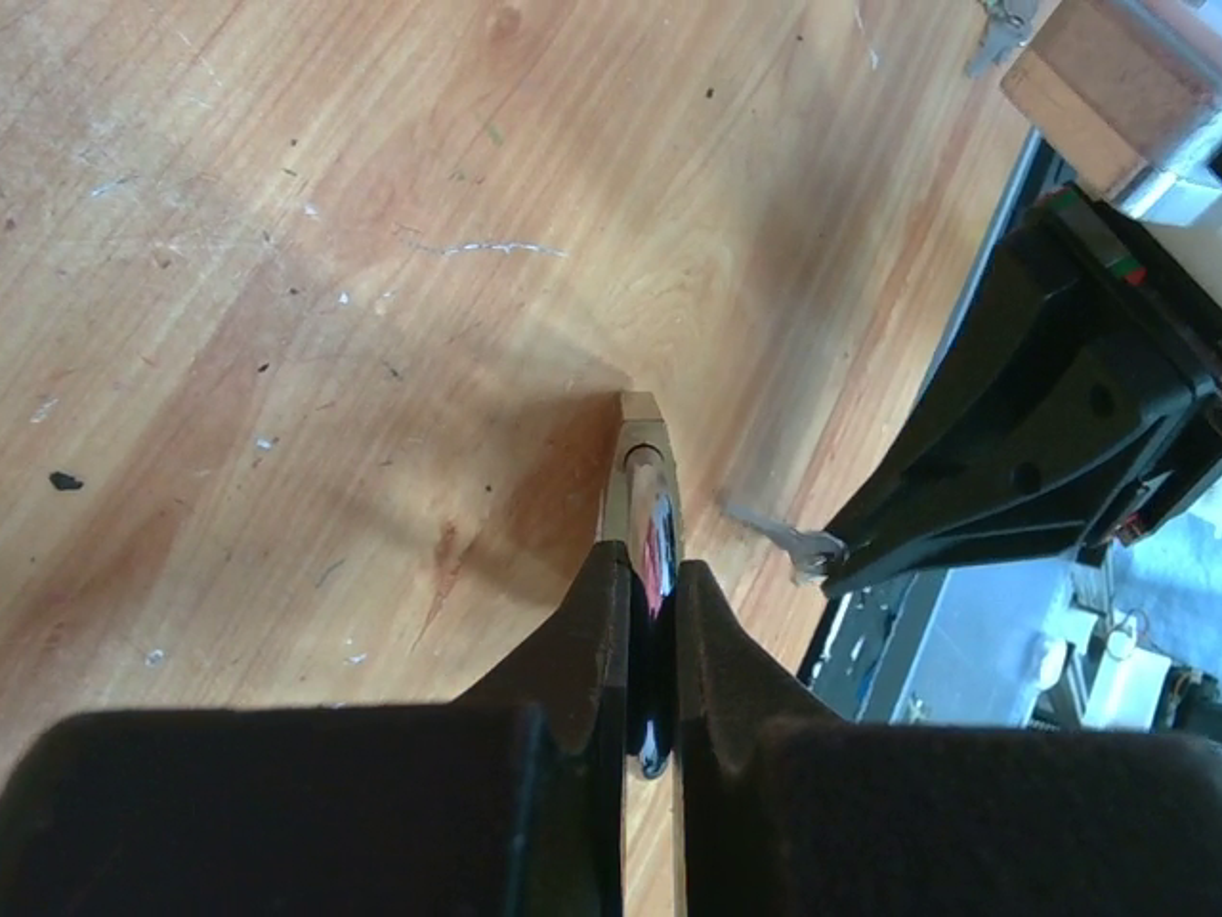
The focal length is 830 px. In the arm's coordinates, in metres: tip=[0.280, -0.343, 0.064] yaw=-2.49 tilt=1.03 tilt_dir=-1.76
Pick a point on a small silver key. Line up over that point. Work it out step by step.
Small silver key: pixel (814, 549)
Going straight down, the gripper lands at: (465, 506)
Offset right in the picture ≈ 0.115 m
Offset up in the picture ≈ -0.035 m
Picture right, in the arm's axes = (cos(yaw), sin(yaw)) = (cos(-2.49), sin(-2.49)) = (-0.795, -0.606)
Picture up, in the arm's axes = (-sin(yaw), cos(yaw)) = (0.606, -0.795)
Move = offset right × picture right + offset up × picture up = 0.115 × (-0.795, -0.606) + (-0.035) × (0.606, -0.795) = (-0.113, -0.042) m
Target = tip + move = (0.280, -0.343) + (-0.113, -0.042) = (0.167, -0.385) m
Distance to move = √((-0.113)² + (-0.042)²) = 0.121 m
Lined up before moving (within 0.02 m)? 0.121 ≥ 0.02, so no
